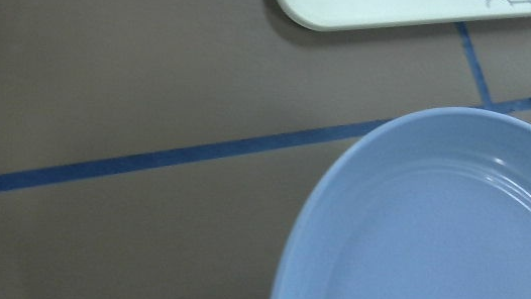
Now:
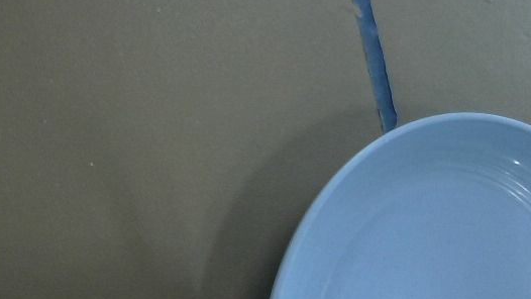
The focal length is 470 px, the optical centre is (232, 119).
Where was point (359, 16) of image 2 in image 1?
hidden
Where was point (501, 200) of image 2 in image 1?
out of view
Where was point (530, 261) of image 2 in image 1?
out of view
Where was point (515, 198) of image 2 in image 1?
out of view
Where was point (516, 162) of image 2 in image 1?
out of view
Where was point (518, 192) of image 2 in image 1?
out of view
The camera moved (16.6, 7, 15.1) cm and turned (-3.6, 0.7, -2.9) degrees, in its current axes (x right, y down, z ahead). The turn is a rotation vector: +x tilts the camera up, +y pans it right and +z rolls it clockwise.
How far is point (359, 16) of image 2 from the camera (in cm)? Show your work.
Same point in image 1: hidden, so can't triangulate
Estimated depth ≈ 22.6 cm
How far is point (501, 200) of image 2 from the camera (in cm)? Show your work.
Same point in image 1: out of view, so can't triangulate
Estimated depth ≈ 21.5 cm
